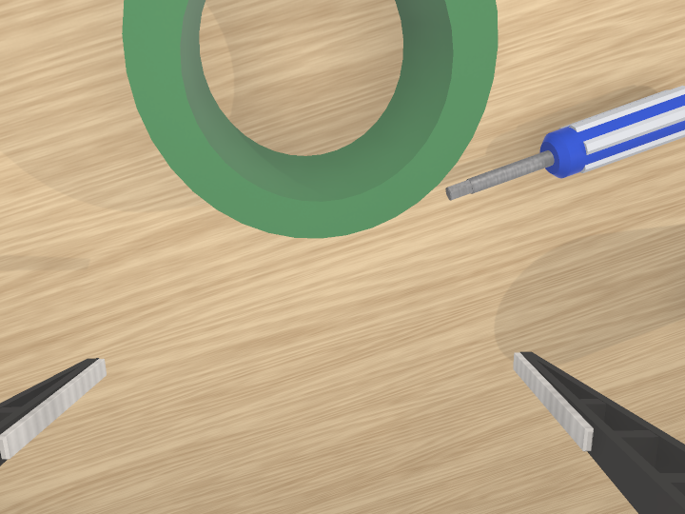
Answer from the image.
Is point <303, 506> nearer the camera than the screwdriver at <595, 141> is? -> No
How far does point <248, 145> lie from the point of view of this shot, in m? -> 0.16
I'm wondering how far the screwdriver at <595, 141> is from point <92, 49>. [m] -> 0.19
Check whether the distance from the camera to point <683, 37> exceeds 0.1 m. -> Yes
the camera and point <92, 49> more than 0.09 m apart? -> Yes
